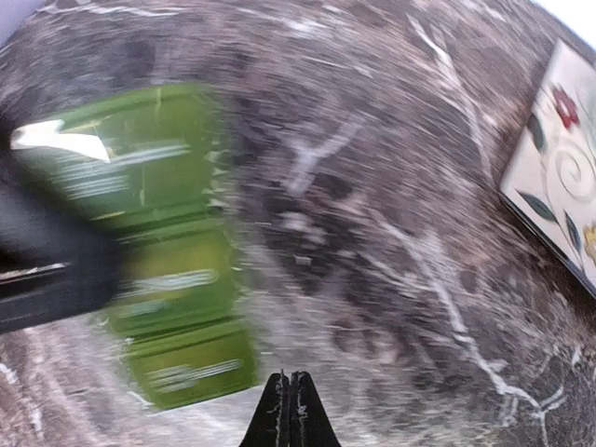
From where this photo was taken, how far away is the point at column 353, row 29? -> 218 mm.
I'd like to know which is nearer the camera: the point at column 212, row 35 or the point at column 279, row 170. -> The point at column 279, row 170.
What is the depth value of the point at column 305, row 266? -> 179 mm.
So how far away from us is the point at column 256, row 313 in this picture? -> 174 mm.
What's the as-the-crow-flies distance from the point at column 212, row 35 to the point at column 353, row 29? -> 114 mm.
